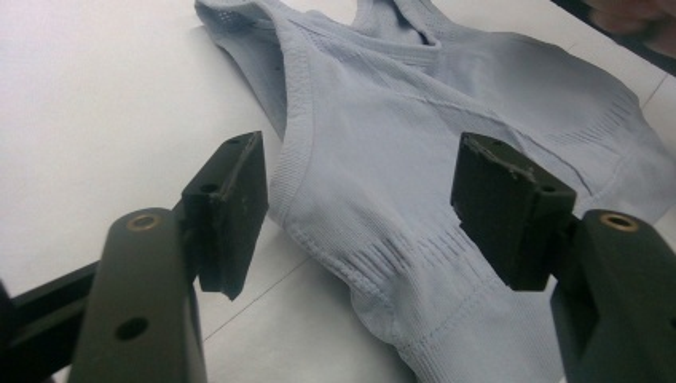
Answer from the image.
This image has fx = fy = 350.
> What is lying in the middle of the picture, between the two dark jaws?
A light blue-grey knit garment
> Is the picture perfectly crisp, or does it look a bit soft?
A bit soft and grainy
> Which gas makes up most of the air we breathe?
Nitrogen
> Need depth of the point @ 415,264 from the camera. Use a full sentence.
The camera sees the point @ 415,264 at a depth of 6.5 inches.
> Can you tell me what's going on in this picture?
A dark two-fingered gripper is held open over a pale blue-grey knit garment lying on a white surface.
